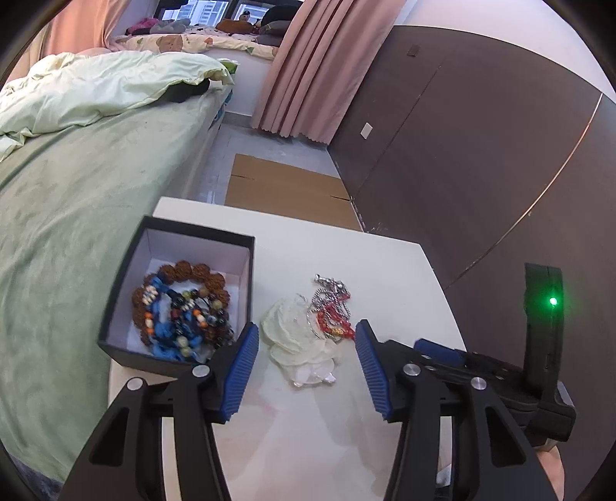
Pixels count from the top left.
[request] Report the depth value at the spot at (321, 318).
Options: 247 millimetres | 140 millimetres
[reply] 247 millimetres
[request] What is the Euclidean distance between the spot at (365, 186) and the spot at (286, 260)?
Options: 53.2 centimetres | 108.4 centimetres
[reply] 108.4 centimetres
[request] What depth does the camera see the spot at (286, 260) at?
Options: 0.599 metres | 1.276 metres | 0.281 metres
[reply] 0.281 metres
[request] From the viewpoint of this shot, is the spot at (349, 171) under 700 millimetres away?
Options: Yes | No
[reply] No
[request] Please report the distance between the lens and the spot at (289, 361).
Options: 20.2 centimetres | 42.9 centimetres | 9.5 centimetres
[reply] 20.2 centimetres
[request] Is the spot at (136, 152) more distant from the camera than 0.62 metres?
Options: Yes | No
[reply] No
